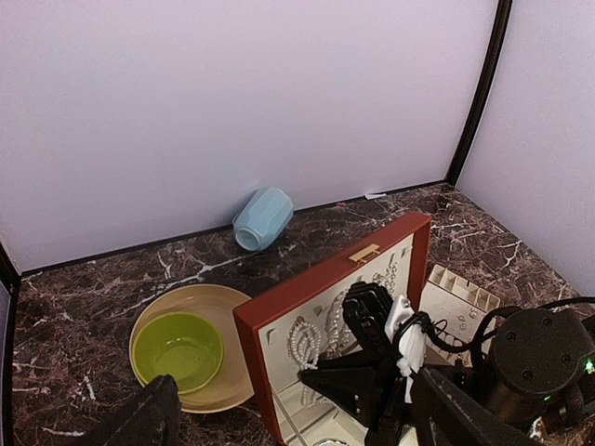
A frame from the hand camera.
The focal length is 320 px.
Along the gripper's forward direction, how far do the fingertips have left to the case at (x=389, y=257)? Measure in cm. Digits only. 20.6
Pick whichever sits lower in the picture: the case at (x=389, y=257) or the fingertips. The fingertips.
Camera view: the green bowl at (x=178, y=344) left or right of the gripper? left
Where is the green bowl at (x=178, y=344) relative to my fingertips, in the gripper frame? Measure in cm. left 15.0, then down 21.4, then forward 22.4
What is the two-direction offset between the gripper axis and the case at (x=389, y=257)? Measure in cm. right 9.6, then down 6.9
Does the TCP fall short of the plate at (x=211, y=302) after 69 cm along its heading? No.
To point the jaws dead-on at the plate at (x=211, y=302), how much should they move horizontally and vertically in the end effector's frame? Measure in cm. left 12.1, then down 20.4
